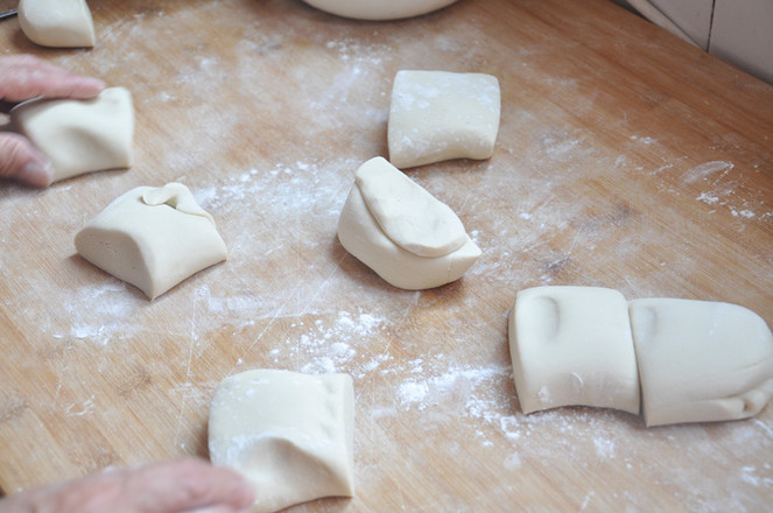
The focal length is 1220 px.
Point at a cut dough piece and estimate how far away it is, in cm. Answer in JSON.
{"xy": [152, 238], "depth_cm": 58.1}
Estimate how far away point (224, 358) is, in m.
0.569
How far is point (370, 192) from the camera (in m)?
0.591
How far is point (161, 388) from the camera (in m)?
0.559
